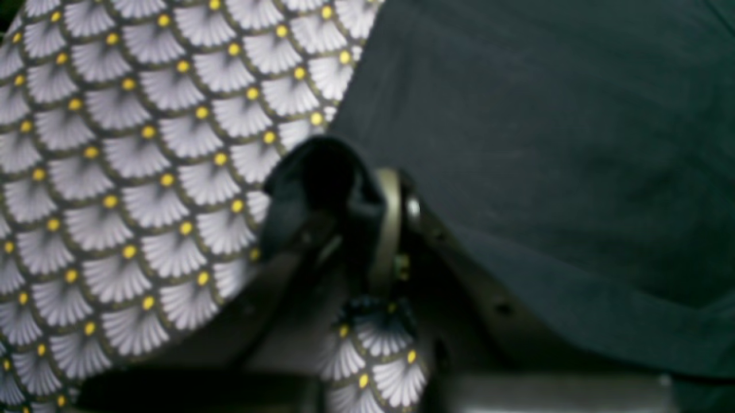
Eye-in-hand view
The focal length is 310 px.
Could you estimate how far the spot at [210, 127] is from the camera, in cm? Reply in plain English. Maybe 17 centimetres.
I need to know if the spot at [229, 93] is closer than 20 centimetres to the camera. yes
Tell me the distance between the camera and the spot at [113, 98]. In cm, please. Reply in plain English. 16 centimetres from the camera.
